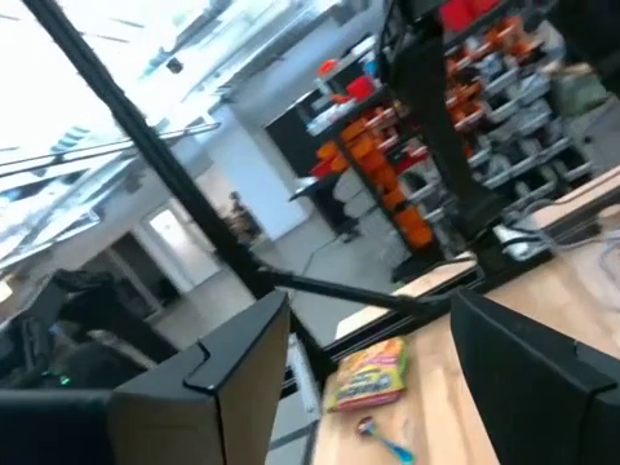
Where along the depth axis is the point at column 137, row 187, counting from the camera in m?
I'd say 5.05 meters.

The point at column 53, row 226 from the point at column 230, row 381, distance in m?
Just about 5.58 meters.

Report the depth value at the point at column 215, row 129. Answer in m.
About 5.22 meters.

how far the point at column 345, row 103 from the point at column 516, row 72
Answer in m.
Approximately 0.97 meters.

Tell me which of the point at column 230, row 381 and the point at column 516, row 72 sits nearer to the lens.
The point at column 230, row 381, it seems.

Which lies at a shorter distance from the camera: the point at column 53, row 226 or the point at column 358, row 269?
The closer one is the point at column 358, row 269.

